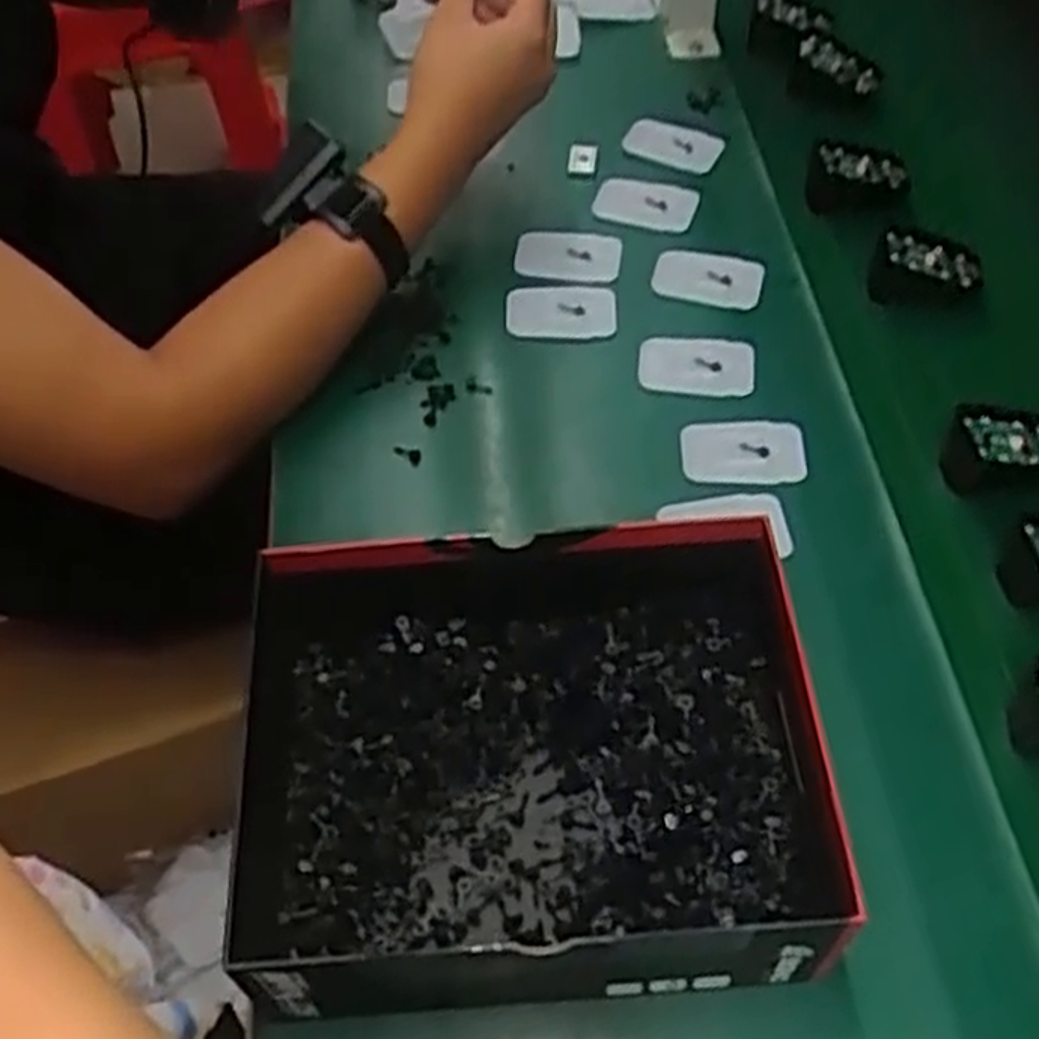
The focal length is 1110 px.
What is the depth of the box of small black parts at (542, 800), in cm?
50.0
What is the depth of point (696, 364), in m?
0.691
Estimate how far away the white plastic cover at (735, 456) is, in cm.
64.8
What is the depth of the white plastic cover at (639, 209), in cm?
78.8
